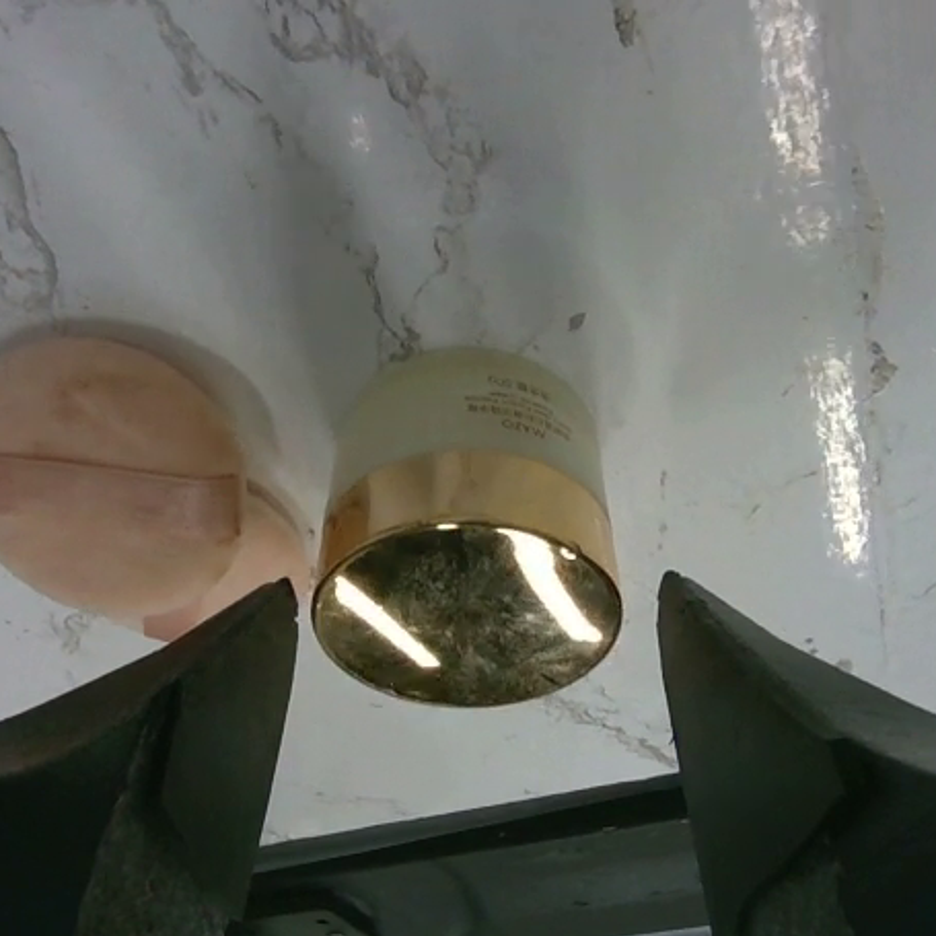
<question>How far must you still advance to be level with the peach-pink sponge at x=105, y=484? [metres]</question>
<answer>The fingertips would draw even with the peach-pink sponge at x=105, y=484 after a forward move of 0.020 m.</answer>
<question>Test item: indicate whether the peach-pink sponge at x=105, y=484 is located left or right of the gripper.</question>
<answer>Relative to my fingers, the peach-pink sponge at x=105, y=484 is on my left.</answer>
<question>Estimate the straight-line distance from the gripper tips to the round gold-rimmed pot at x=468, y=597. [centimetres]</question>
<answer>From the fingertips, the distance to the round gold-rimmed pot at x=468, y=597 comes to 1.1 cm.</answer>
